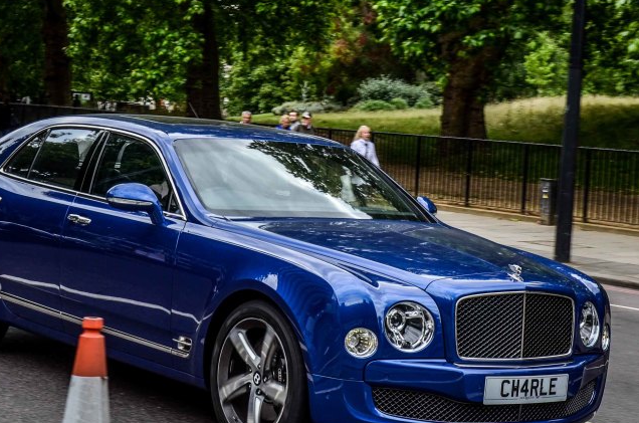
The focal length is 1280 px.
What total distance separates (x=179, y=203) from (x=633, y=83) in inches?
1379

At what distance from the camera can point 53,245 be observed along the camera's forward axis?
296 inches

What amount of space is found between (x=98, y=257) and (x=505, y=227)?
1656cm

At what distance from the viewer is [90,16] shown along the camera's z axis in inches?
1173

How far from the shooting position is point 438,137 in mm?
26877

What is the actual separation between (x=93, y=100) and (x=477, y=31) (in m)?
30.2

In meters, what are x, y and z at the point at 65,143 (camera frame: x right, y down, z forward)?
(-1.57, -0.43, 8.02)

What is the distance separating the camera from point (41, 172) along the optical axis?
8.04 metres

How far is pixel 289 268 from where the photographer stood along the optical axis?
595 cm

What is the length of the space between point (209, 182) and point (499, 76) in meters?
31.6

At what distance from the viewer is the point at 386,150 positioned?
2838cm

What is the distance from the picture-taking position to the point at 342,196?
7274 millimetres

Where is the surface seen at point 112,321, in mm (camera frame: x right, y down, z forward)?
(-1119, 589, 7019)

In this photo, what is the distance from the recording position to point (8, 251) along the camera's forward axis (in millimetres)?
7943

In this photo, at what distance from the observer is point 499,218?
2517 centimetres

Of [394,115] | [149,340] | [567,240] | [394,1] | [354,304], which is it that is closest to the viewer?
[354,304]

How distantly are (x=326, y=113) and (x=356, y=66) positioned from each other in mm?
3784

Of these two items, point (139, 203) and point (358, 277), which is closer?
point (358, 277)

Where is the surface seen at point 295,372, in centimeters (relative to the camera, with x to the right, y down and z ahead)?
(-11, 72, 583)

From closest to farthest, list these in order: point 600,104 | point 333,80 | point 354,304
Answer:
1. point 354,304
2. point 600,104
3. point 333,80

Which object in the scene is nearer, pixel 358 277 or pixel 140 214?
pixel 358 277

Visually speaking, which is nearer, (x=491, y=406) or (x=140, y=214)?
(x=491, y=406)

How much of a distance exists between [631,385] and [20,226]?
419cm
